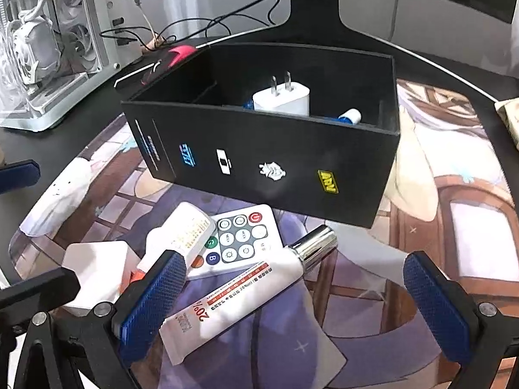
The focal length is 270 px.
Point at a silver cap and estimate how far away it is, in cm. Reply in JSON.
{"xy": [320, 242], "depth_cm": 13.8}
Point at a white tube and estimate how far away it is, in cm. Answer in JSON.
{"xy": [190, 327], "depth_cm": 10.5}
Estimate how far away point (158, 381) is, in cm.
9.2
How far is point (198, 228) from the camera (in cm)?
13.6
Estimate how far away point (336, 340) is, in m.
0.11
